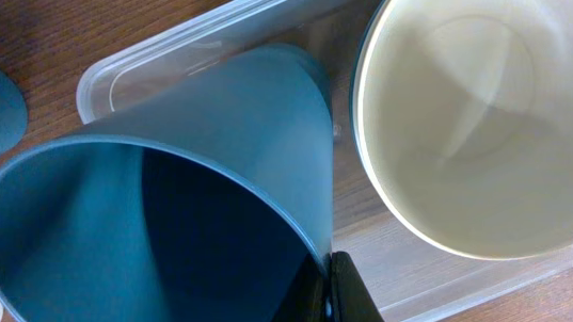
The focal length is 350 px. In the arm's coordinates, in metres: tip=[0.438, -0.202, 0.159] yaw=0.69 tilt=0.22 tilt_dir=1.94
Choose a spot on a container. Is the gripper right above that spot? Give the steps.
Container: at (312, 10)
Where the gripper would land: (313, 138)
Gap right in the picture ≈ -0.001 m
Gap up in the picture ≈ 0.089 m
Picture right, in the arm's axes = (cos(yaw), sin(yaw)) = (cos(0.69), sin(0.69)) = (0.771, 0.637)
Picture up, in the arm's axes = (-sin(yaw), cos(yaw)) = (-0.637, 0.771)
Move = gap right × picture right + gap up × picture up = -0.001 × (0.771, 0.637) + 0.089 × (-0.637, 0.771) = (-0.057, 0.068) m
New position = tip + move = (0.438, -0.202) + (-0.057, 0.068) = (0.381, -0.134) m
Distance to move = √((-0.057)² + 0.068²) = 0.089 m
Lined up (within 0.02 m)? 0.089 ≥ 0.02, so no
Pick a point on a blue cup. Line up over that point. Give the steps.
Blue cup: at (160, 214)
Where the gripper would land: (313, 138)
Gap right in the picture ≈ -0.066 m
Gap up in the picture ≈ -0.006 m
Picture right, in the arm's axes = (cos(yaw), sin(yaw)) = (cos(0.69), sin(0.69)) = (0.771, 0.637)
Picture up, in the arm's axes = (-sin(yaw), cos(yaw)) = (-0.637, 0.771)
Move = gap right × picture right + gap up × picture up = -0.066 × (0.771, 0.637) + (-0.006) × (-0.637, 0.771) = (-0.047, -0.047) m
New position = tip + move = (0.438, -0.202) + (-0.047, -0.047) = (0.391, -0.249) m
Distance to move = √((-0.047)² + (-0.047)²) = 0.066 m
Lined up already (within 0.02 m)? 0.066 ≥ 0.02, so no
